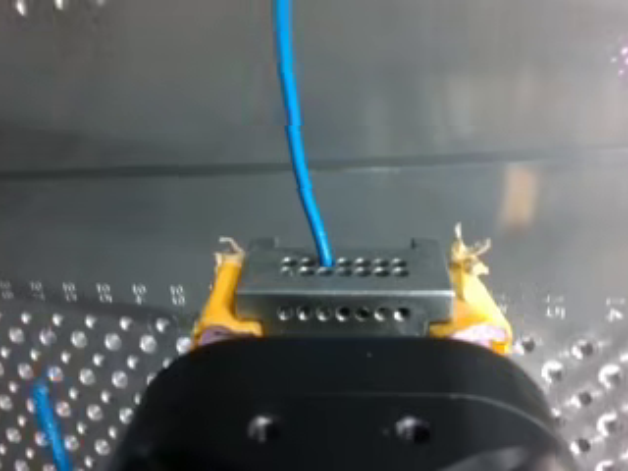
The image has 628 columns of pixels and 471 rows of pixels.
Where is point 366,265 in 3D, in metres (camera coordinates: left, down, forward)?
(-0.011, 0.006, 0.120)

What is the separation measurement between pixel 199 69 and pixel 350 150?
0.226 feet

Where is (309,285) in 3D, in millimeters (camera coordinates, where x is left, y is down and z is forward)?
(1, 10, 113)

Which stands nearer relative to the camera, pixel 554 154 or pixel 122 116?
pixel 554 154

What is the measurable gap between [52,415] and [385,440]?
0.297m

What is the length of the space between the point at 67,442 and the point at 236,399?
286mm

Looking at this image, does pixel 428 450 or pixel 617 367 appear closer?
pixel 428 450

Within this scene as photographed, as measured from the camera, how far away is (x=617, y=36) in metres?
0.183

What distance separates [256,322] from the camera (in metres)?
0.115

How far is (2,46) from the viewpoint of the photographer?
264 mm

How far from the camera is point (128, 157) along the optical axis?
0.849ft

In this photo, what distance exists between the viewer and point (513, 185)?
207 millimetres

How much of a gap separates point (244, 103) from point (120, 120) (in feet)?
0.193

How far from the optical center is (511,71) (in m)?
0.197

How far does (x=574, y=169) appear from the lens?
198mm

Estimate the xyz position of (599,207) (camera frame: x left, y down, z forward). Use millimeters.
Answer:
(-98, -10, 199)

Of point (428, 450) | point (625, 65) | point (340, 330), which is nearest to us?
point (428, 450)

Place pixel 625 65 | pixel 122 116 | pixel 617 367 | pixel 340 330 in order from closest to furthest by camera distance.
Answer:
pixel 340 330
pixel 625 65
pixel 617 367
pixel 122 116

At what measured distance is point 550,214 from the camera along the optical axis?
205 mm

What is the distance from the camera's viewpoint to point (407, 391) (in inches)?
3.02

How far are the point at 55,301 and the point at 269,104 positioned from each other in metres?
0.152

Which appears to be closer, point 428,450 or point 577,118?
point 428,450
